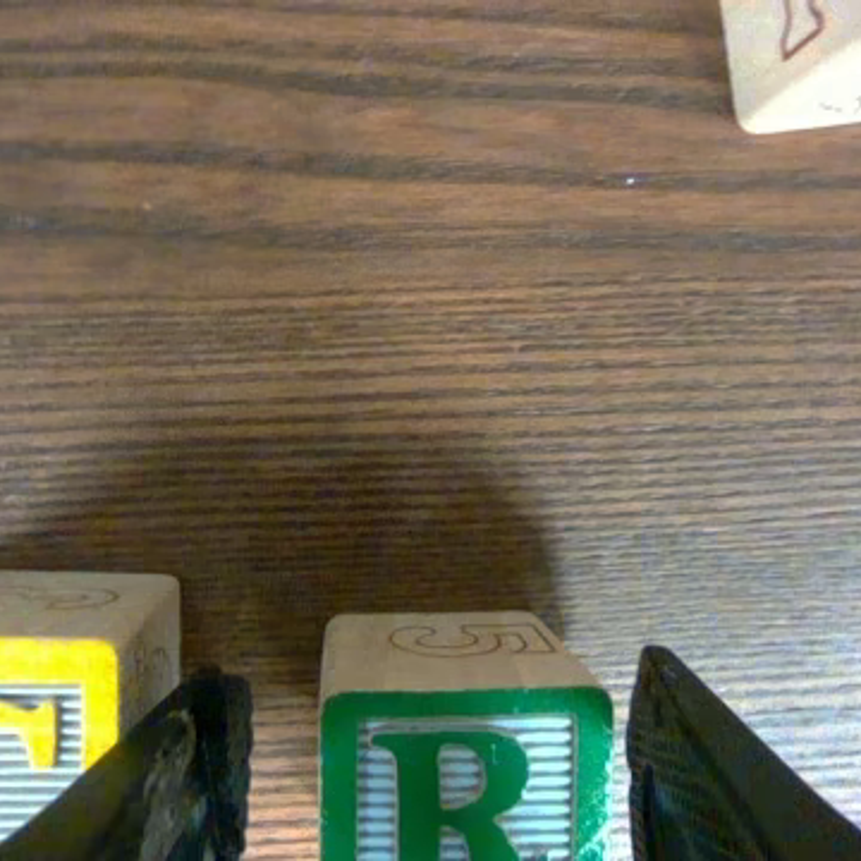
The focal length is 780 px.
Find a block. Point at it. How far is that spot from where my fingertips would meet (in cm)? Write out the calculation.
Where the fingertips would meet: pixel (404, 706), depth ≈ 9.5 cm
Block: pixel (467, 713), depth ≈ 7.8 cm
Forward = object depth − fingertip depth = 7.8 − 9.5 = -1.7 cm
Right of the fingertips ≈ 0.7 cm
Down from the fingertips ≈ -0.5 cm
Total distance = √(forward² + right² + down²) = √((-1.7)² + 0.7² + (-0.5)²) = 1.9 cm
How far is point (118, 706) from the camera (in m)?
0.077
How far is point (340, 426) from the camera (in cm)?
10.7
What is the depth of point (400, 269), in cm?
10.7
